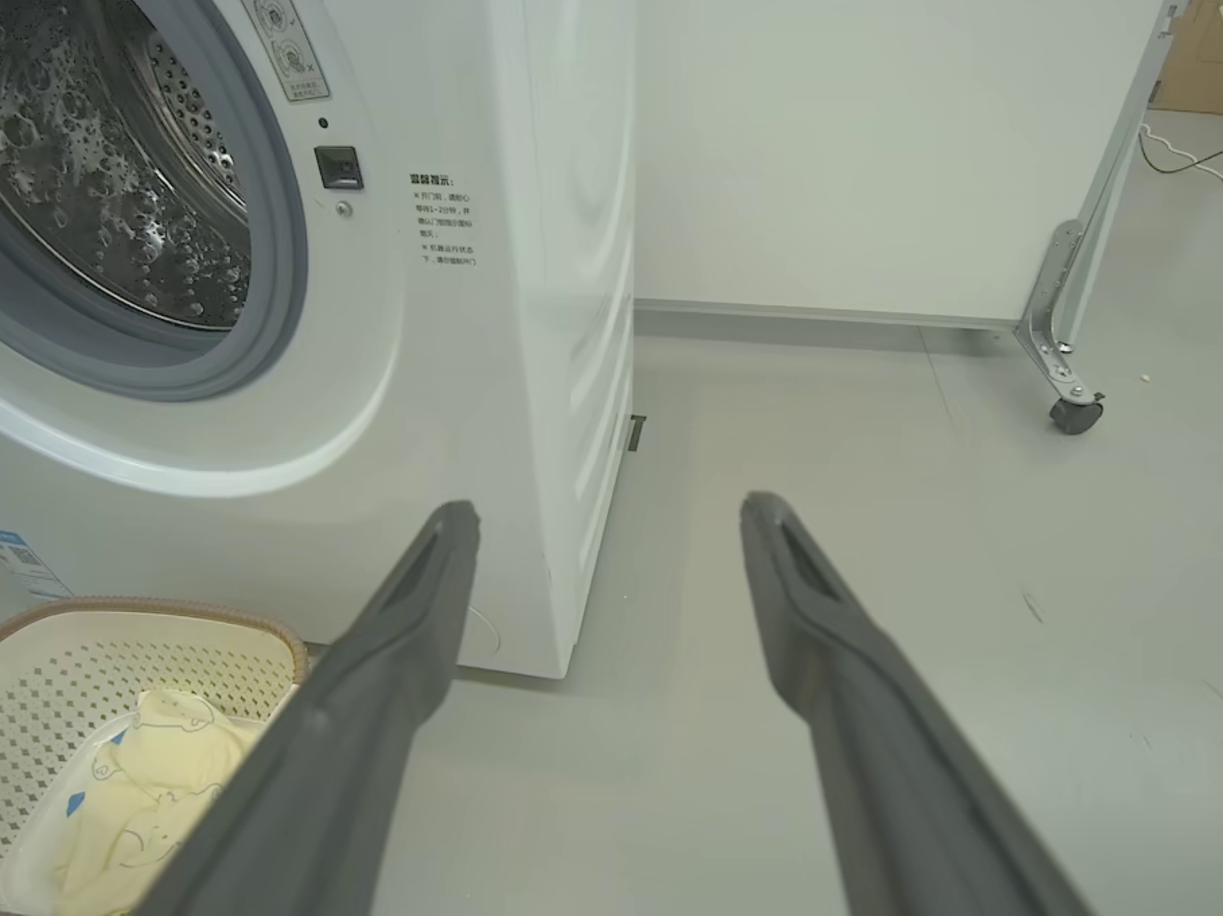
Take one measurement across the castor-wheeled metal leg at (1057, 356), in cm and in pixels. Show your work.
True size ≈ 26.5 cm
Edges: (1046, 249), (1066, 434)
Size in the image = √((1066 - 1046)² + (434 - 249)²) = 186 px
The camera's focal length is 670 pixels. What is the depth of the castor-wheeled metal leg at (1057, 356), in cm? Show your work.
Distance from the camera = focal length · true size / size in the image = 670 · 26.5 / 186 = 95.5 cm
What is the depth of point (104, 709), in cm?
58.1
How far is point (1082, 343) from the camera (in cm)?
107.2
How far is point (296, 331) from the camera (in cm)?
42.2
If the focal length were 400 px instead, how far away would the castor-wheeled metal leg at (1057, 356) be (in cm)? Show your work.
Distance from the camera = focal length · true size / size in the image = 400 · 26.5 / 186 = 57.0 cm
